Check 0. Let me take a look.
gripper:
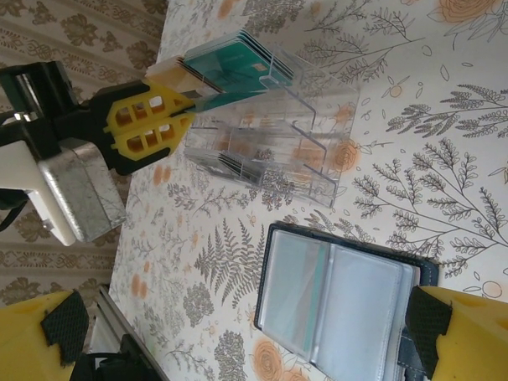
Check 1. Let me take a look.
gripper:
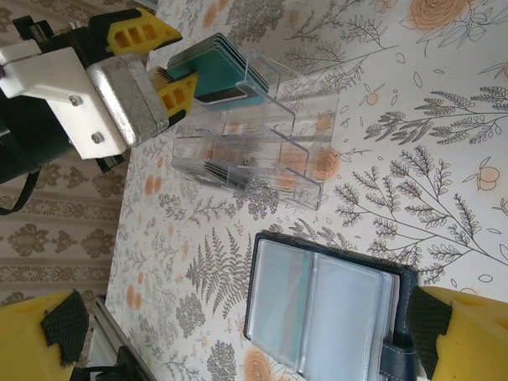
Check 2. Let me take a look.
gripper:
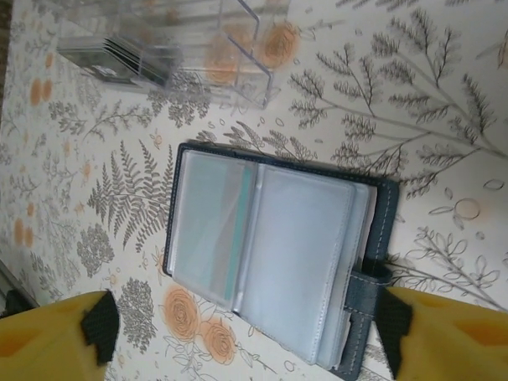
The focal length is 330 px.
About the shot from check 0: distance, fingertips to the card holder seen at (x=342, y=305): 0.177 m
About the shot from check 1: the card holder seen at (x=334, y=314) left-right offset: right by 0.065 m
